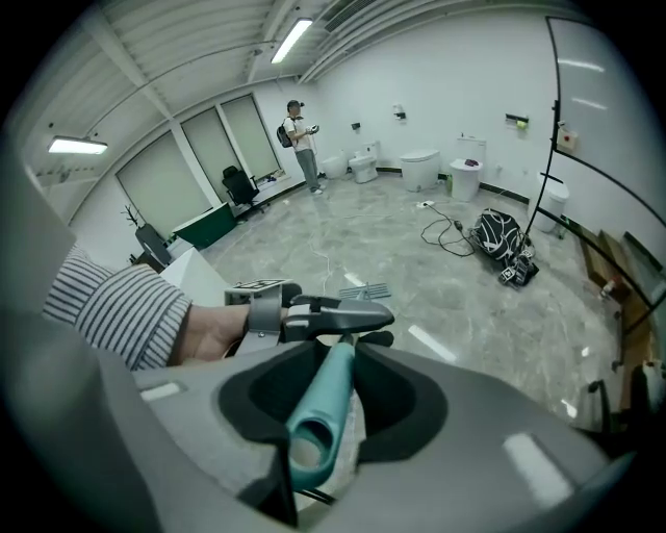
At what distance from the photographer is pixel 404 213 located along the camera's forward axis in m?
1.58

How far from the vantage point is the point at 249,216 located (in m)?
3.16

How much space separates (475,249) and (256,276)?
195.8cm

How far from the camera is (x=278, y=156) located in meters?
3.23

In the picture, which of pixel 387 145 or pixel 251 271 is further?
pixel 387 145

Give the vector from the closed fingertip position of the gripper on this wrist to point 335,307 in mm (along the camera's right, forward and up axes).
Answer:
(9, 50, 10)

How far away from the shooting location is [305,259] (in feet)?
4.76

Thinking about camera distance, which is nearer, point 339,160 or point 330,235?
point 330,235

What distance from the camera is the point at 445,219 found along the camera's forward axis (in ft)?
4.42

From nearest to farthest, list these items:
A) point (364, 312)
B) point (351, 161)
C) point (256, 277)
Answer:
point (364, 312) → point (256, 277) → point (351, 161)

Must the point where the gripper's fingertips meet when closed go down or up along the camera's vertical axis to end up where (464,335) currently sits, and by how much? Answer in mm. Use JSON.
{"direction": "down", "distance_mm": 314}

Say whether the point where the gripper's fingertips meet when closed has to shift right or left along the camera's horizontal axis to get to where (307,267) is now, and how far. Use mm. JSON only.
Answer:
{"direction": "left", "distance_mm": 224}

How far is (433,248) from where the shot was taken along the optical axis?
1.13 meters

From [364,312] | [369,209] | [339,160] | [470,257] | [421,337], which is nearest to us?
[364,312]

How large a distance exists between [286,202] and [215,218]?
1448mm

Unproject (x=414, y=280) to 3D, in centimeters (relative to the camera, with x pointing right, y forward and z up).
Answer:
(53.6, 97.6, -10.1)

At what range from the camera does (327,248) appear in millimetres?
1488

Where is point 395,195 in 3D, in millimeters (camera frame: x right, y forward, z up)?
(857, 1991, 970)

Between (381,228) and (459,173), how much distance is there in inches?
47.25

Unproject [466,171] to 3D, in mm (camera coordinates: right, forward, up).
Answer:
(1479, 1287, 1049)

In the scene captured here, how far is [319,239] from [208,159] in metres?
3.36

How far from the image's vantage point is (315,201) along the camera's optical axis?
257.4 centimetres

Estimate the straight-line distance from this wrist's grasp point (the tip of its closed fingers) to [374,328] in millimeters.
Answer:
62

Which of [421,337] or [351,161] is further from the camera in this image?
[351,161]

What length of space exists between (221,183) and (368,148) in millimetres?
3219

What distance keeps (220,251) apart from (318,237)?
182.9cm

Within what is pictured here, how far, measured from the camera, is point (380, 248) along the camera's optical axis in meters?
1.29
